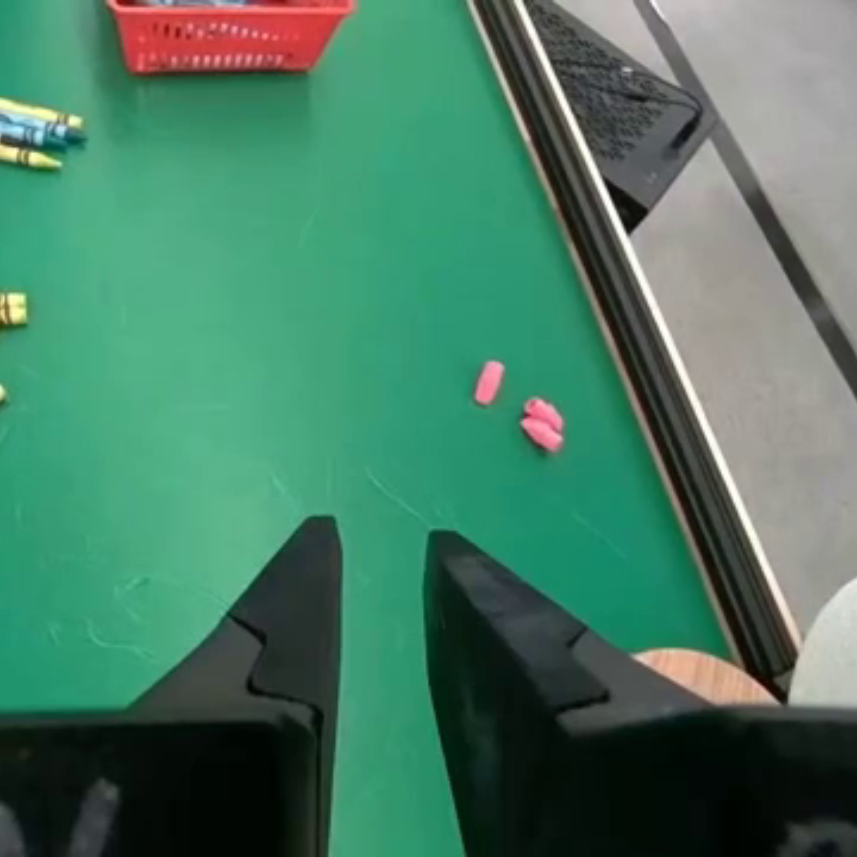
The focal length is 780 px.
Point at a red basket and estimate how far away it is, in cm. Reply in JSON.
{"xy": [270, 36], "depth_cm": 49.3}
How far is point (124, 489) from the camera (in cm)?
38.0
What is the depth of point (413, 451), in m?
0.42
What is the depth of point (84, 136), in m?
0.47
